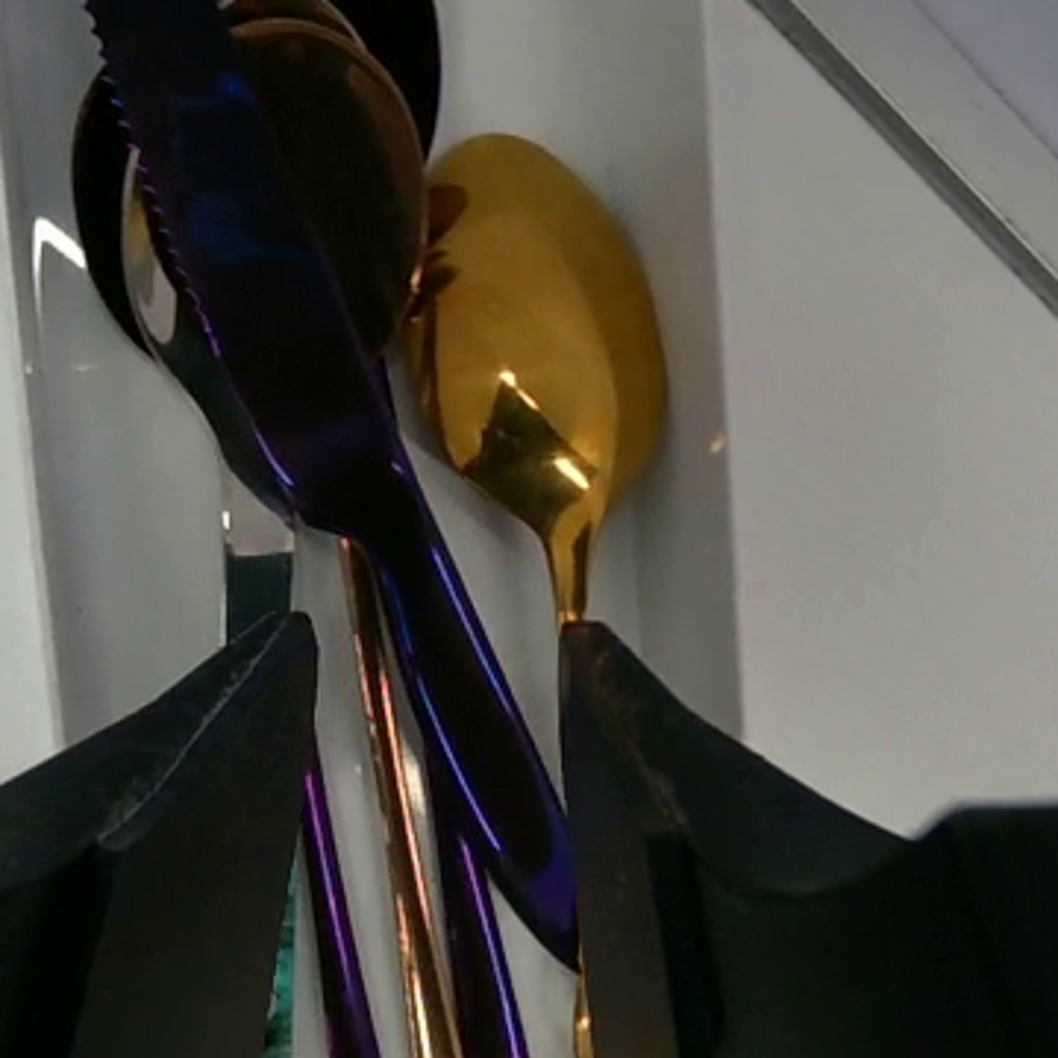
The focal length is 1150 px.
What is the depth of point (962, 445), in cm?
23.1
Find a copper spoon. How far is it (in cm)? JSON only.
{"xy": [333, 142], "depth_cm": 16.2}
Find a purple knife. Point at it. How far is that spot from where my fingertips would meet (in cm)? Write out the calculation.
Where the fingertips would meet: at (433, 642), depth ≈ 14.9 cm
Purple knife: at (283, 348), depth ≈ 14.9 cm
Ahead = object depth - fingertip depth = 14.9 - 14.9 = 0.0 cm
Right of the fingertips ≈ -1.9 cm
Down from the fingertips ≈ -3.8 cm
Distance = √(ahead² + right² + down²) = √(0.0² + (-1.9)² + (-3.8)²) = 4.2 cm
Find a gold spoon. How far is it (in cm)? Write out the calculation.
Position in the image: (542, 348)
Opposite edges: (481, 136), (589, 569)
Apparent size = √((589 - 481)² + (569 - 136)²) = 446 px
Actual size ≈ 7.5 cm
Distance from the camera = focal length · actual size / apparent size = 1150 · 7.5 / 446 = 19.3 cm
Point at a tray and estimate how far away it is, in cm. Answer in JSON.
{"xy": [689, 230], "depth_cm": 18.1}
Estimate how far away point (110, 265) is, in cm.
16.9
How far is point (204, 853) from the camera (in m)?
0.092
